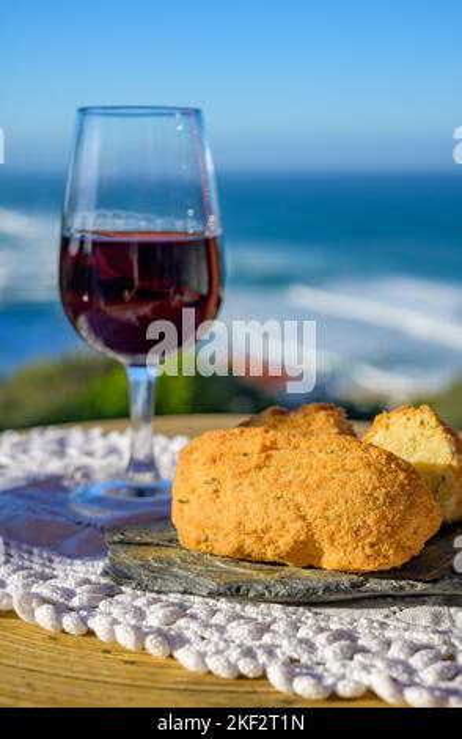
**In the real world, how long is the wine glass at <139, 258>, in m? Number only.**
0.155

**In the real world, how long is the glass stem at <142, 428>, in m? Number only.**
0.051

**Measure the width of the glass stem at <142, 428> from the image. Report lengths in m. Number only.**
0.008

**Quick one: is the wine glass at <139, 258> under 0.08m wide? Write 1 for yes and 0 for no.**
1

**Find the depth of the glass stem at <142, 428>. Report lengths in m. Number only.**
0.717

**Tell me the distance from the camera to the wine glass at <139, 258>. Report lengths in m. Number only.**
0.689

